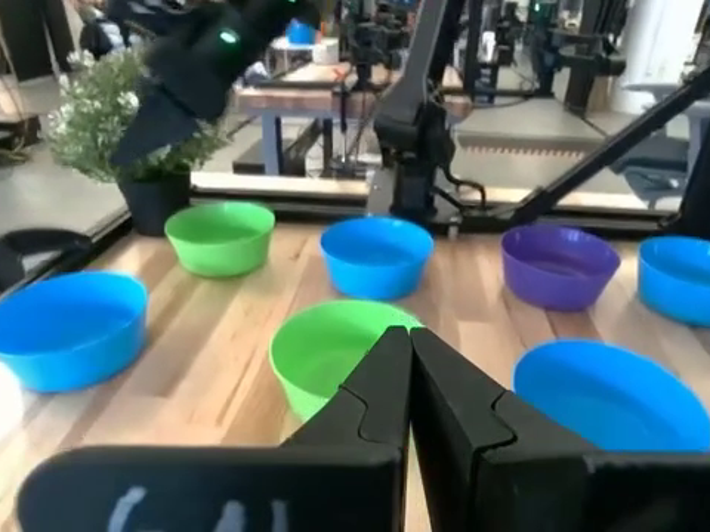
Prompt: Of the right or left border of the picture, which does the blue bowl at 61,330 sit away from?
Response: Right.

Prompt: Pushing the blue bowl at 61,330 rightward: does that bring it nearer the image centre?
Response: Yes.

Prompt: Should a person facing the camera turn right to look at the purple mini bowl at 561,260?
Response: No.

